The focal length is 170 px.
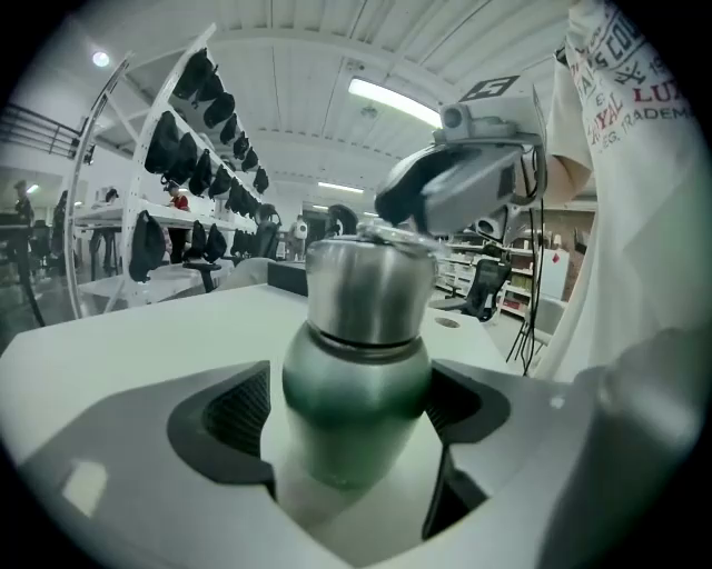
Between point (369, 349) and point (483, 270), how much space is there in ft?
7.536

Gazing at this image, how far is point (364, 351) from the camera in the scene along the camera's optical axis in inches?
2.80

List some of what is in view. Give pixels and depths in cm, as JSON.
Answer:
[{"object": "cup", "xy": [361, 288], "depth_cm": 6.6}]

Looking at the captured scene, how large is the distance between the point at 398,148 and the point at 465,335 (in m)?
3.652

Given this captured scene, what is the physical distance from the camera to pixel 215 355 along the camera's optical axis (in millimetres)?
162

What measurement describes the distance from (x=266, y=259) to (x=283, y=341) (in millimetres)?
890

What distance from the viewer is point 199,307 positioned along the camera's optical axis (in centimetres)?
26.6

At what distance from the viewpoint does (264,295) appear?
1.308 feet

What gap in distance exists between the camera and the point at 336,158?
10.755 feet

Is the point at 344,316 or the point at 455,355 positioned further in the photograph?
the point at 455,355

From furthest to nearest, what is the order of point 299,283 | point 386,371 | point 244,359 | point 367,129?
point 367,129 > point 299,283 > point 244,359 > point 386,371

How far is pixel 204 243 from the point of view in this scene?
0.793m

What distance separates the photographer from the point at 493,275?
169.8 cm

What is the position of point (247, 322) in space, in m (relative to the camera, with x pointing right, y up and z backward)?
(-0.178, -0.073, -0.253)

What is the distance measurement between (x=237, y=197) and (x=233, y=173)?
0.208 meters

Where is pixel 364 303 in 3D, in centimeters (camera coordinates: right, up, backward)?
(0.5, -1.0, -6.7)

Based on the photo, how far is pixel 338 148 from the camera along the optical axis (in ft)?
8.973

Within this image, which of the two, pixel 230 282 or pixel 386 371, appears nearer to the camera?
pixel 386 371
